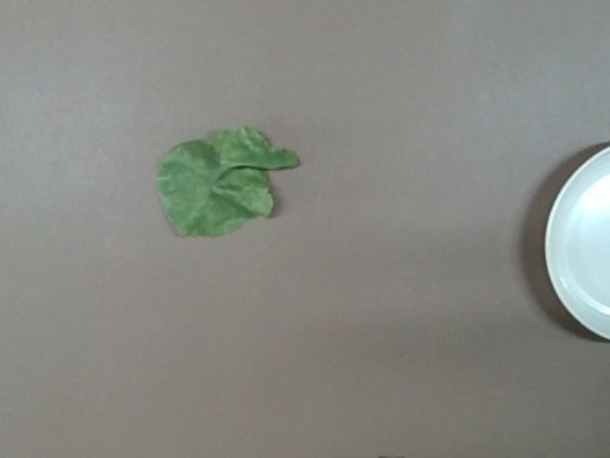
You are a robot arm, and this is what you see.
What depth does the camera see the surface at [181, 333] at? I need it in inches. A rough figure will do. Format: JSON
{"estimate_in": 25}

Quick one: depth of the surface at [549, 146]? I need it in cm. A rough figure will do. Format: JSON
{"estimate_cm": 65}

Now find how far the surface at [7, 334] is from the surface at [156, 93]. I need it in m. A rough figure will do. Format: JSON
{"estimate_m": 0.28}

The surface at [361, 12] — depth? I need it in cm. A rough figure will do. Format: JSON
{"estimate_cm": 62}

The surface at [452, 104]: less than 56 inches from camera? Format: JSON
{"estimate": true}

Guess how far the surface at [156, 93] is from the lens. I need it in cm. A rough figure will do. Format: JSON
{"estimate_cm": 61}

